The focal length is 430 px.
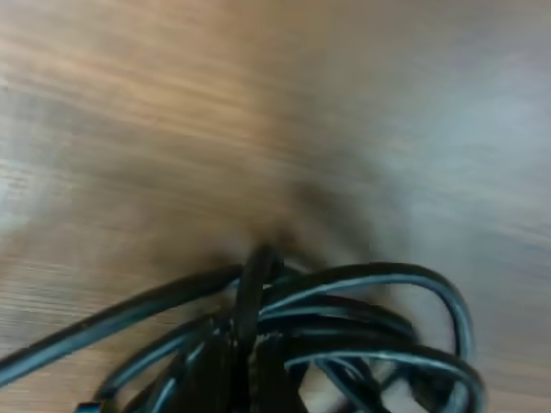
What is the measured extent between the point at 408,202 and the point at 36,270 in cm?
11.9

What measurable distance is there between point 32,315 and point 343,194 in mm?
106

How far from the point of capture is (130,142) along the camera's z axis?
0.368 feet

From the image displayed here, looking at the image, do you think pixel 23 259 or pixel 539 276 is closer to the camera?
pixel 23 259

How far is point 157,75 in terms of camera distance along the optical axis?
10.6cm

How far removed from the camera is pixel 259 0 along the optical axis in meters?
0.103

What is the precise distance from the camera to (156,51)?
0.338ft

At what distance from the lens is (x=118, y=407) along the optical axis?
6.05 inches

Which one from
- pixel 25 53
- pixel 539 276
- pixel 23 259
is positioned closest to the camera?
pixel 25 53

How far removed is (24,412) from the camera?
152 mm

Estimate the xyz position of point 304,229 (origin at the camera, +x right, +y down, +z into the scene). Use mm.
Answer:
(9, 7, 140)

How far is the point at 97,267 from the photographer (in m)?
0.129

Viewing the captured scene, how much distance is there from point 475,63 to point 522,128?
0.100 feet

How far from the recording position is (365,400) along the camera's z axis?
15.6 cm

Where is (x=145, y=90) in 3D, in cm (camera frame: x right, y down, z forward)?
(-3.3, -2.9, 10.7)

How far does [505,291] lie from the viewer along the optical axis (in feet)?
0.591

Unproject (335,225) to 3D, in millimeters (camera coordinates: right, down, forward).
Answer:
(19, 6, 142)

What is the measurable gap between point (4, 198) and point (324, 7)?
9.8cm

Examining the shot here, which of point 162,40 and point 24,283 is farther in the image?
point 24,283

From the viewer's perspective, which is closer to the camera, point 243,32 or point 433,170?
point 243,32

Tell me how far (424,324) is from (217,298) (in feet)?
0.288

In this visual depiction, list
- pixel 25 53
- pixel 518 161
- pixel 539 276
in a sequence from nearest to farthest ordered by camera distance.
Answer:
pixel 25 53
pixel 518 161
pixel 539 276

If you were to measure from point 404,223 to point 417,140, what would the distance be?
3.0cm
